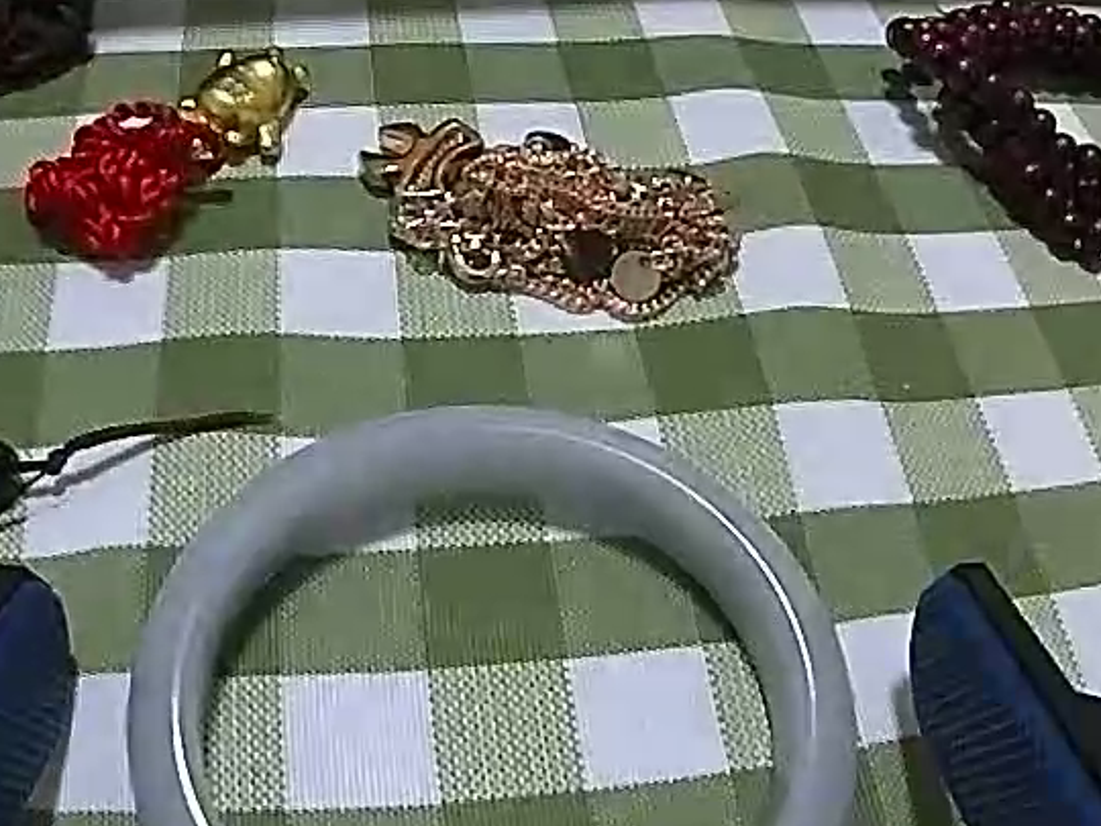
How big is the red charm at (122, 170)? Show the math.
True size: about 2.3 cm
Edge pixels: (67, 251), (169, 104)
Apparent size = sqrt((169 - 67)^2 + (251 - 104)^2) = 179 px
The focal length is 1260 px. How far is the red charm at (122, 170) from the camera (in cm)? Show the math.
Distance = focal length * true size / apparent size = 1260 * 2.3 / 179 = 16.2 cm
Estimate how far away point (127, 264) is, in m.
0.15
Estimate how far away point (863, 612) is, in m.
0.13
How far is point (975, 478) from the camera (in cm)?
14.2
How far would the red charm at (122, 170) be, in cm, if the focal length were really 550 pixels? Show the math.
Distance = focal length * true size / apparent size = 550 * 2.3 / 179 = 7.1 cm
